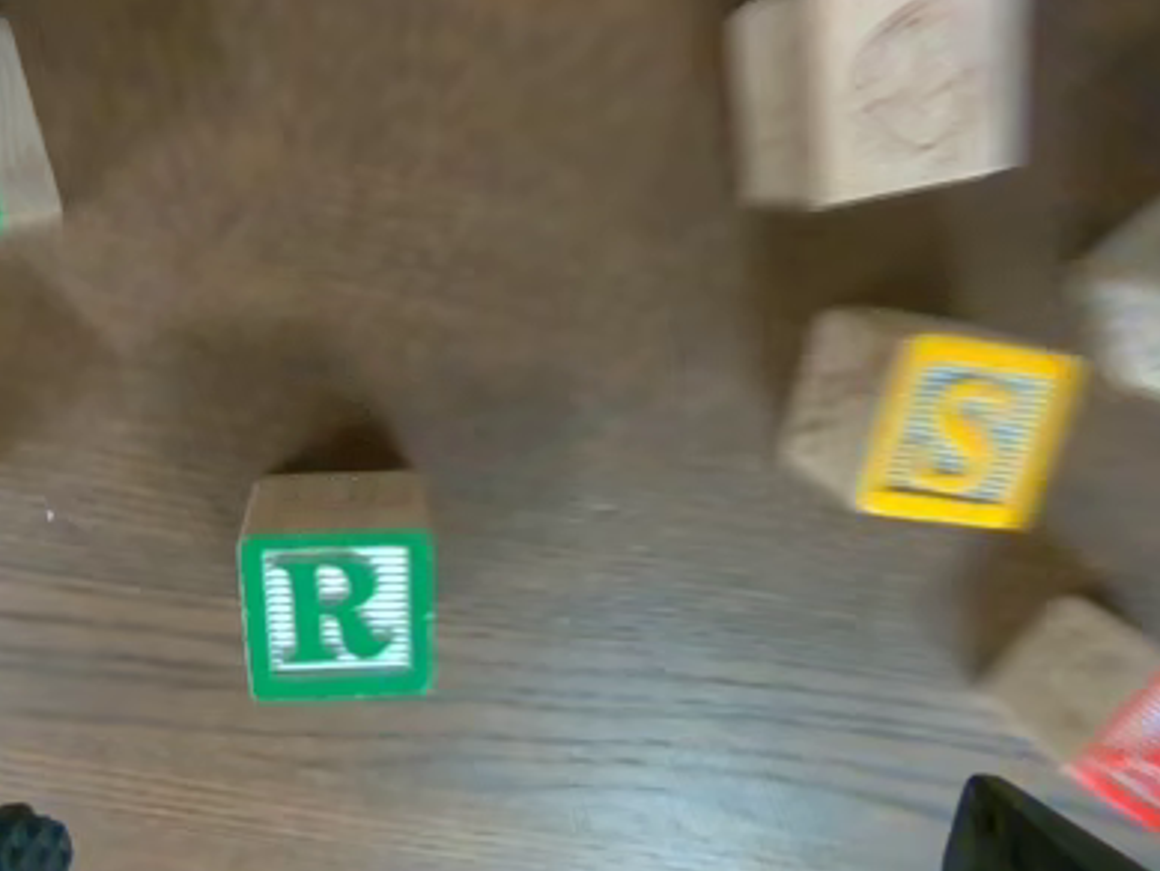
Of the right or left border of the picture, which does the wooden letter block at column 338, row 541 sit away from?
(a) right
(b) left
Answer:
a
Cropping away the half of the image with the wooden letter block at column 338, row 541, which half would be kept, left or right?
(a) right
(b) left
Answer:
a
